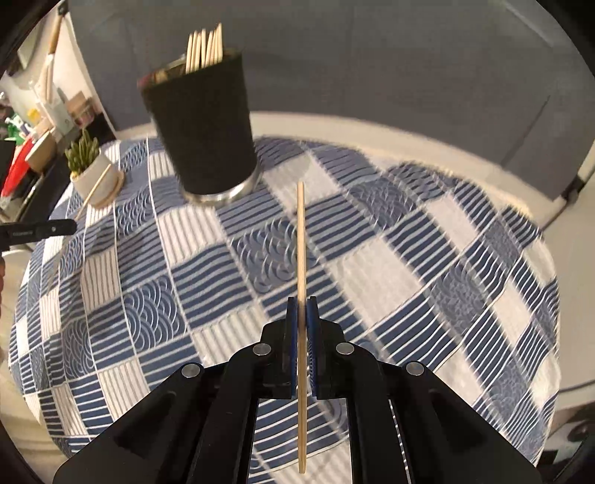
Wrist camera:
How far back from the lens is the spot at pixel 139,238? I need it in cm.
Answer:
23.9 centimetres.
Give me the depth of the spot at pixel 374,134. I need it in cm.
Answer:
34.5 centimetres.
How far into the scene is the spot at pixel 226,226, counting from the camera? I need it in cm.
Answer:
24.7 centimetres.
